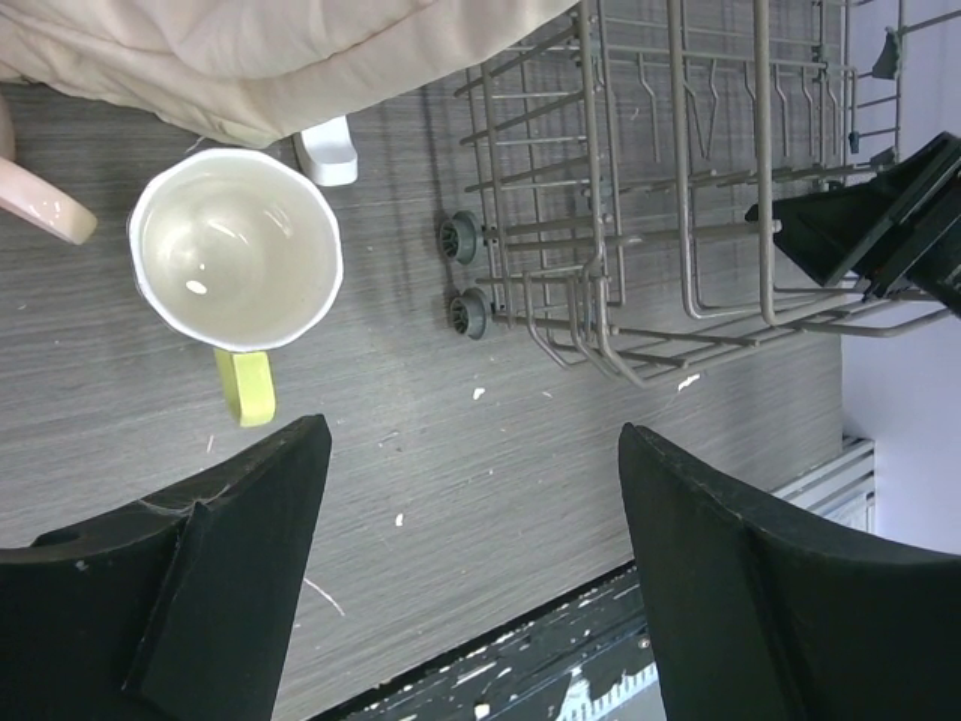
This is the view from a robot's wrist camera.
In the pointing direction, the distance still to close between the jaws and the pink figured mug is 11.1cm.
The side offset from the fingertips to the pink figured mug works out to 17.5cm left.
